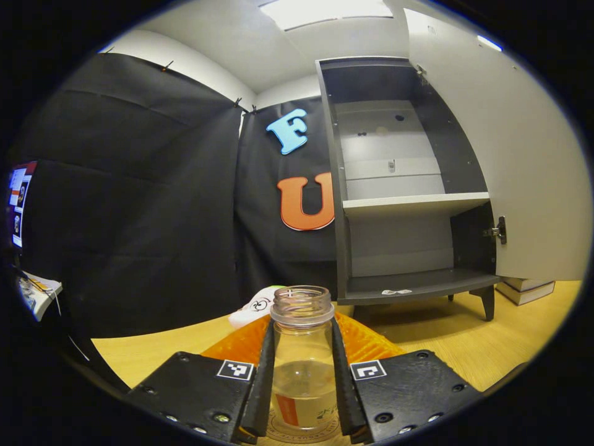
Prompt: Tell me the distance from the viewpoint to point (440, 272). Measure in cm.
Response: 43.0 cm

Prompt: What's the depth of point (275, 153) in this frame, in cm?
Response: 104.1 cm

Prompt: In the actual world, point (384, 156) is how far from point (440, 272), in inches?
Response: 18.5 in

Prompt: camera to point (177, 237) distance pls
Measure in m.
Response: 0.772 m

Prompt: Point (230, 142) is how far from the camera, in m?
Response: 1.031 m

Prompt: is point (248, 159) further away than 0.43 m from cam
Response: yes

